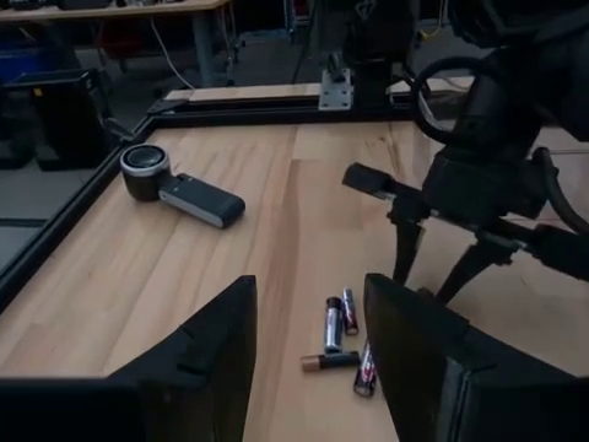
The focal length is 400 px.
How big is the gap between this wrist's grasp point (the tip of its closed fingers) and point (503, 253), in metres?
0.23

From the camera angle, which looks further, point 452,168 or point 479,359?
point 452,168

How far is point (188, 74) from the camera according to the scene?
9.628 ft

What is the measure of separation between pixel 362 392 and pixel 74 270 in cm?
31.0

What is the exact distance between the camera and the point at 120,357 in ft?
1.03

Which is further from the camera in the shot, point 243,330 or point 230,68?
point 230,68

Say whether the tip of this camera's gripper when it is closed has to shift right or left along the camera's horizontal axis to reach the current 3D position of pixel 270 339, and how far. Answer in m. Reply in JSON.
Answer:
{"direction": "left", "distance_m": 0.022}

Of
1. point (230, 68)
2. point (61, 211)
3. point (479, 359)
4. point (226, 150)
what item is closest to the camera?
point (479, 359)

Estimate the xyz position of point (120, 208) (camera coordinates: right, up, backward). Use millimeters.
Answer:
(-219, 16, -485)

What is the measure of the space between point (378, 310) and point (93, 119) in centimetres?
246.8

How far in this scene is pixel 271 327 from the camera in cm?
33.0

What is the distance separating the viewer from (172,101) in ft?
2.31

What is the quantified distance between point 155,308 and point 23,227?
1937 mm

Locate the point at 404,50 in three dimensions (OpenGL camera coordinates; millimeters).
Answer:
(151, 236, -562)

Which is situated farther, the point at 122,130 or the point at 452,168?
the point at 122,130

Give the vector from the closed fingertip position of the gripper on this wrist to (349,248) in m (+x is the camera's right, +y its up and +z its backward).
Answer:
(0.051, -0.008, -0.292)

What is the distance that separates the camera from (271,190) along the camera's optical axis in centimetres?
49.4

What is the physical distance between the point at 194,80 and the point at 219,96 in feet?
7.72

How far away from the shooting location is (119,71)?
3650mm

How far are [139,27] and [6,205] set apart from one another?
172.0 centimetres

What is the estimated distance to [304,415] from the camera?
0.27 metres

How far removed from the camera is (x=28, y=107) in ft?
7.02

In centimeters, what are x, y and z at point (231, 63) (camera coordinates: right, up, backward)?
(-54.9, 135.6, -339.5)

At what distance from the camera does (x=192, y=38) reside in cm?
274.4

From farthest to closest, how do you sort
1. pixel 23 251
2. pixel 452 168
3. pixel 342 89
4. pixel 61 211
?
pixel 342 89 → pixel 61 211 → pixel 23 251 → pixel 452 168

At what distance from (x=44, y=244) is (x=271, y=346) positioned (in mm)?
285

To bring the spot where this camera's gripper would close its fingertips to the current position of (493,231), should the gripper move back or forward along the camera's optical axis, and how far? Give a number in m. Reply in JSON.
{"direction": "forward", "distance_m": 0.178}
